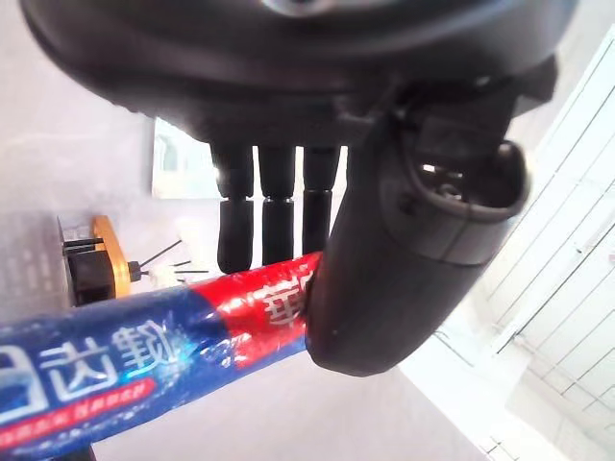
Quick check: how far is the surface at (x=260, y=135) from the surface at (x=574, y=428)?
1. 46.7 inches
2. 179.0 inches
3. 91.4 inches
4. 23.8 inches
3. 91.4 inches
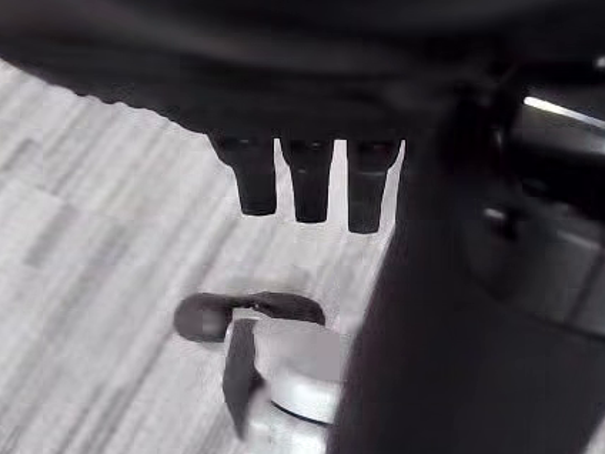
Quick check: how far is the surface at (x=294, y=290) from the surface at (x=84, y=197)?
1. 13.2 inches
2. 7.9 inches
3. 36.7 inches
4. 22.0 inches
1. 13.2 inches
